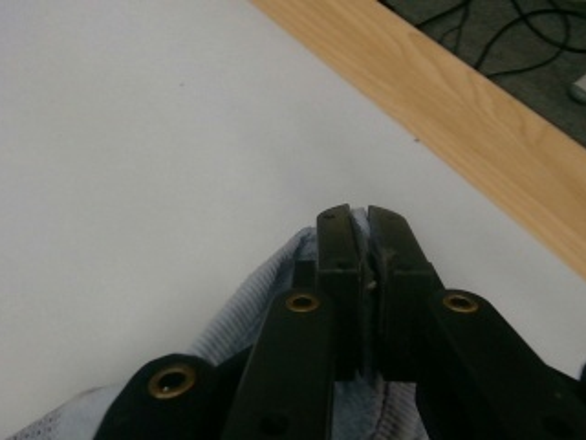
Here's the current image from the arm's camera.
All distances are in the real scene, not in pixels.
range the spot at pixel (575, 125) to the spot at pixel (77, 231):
1.226 metres.
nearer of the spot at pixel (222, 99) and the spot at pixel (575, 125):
The spot at pixel (222, 99).
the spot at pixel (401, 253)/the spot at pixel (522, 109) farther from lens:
The spot at pixel (522, 109).
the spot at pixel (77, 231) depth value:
0.213 metres.
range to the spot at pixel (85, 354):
0.184 metres.
